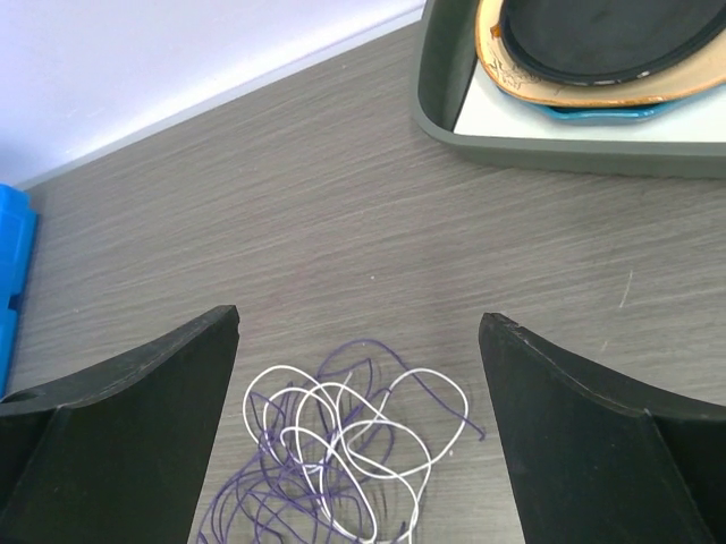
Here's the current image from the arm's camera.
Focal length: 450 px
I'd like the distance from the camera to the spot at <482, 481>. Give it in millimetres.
Its depth is about 301 mm.
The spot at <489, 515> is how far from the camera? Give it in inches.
Maybe 11.5 in.
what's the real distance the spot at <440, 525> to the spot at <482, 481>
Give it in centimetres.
Around 4.2 cm.
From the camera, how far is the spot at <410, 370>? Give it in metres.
Somewhere near 0.346 m.
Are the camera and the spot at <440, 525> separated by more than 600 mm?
no
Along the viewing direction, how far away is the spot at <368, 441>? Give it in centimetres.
That's 34.0 cm.
